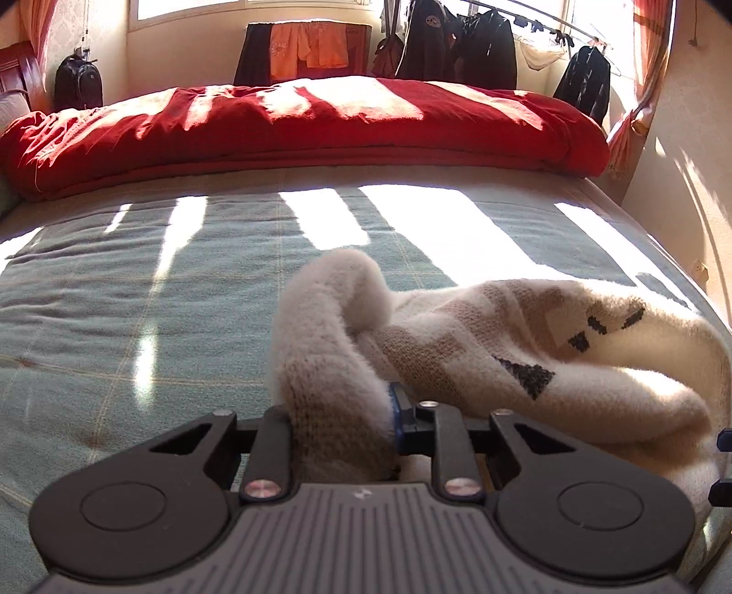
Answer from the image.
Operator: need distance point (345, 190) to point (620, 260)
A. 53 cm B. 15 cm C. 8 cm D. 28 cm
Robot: A
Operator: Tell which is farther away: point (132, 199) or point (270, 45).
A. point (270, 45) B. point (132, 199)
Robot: A
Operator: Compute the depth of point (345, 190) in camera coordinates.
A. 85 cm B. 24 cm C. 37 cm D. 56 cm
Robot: D
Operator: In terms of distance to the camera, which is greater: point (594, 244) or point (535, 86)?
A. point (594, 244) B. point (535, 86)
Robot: B
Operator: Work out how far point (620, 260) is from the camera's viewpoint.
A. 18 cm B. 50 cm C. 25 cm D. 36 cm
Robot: B
